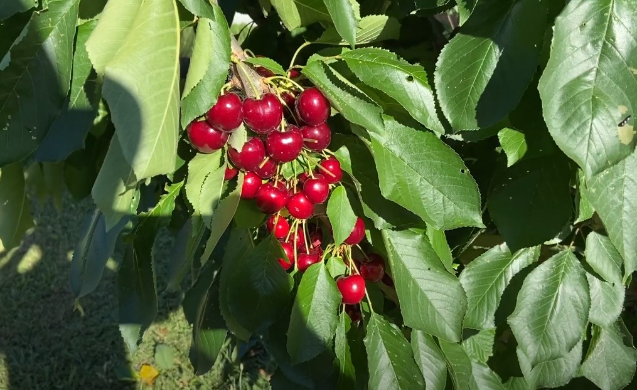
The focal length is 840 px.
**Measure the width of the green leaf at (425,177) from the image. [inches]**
2.0

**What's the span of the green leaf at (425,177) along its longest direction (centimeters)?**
9.8

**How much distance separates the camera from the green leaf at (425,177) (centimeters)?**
57.0

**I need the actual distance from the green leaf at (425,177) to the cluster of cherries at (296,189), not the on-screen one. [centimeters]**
10.1

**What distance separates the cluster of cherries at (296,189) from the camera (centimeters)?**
61.7

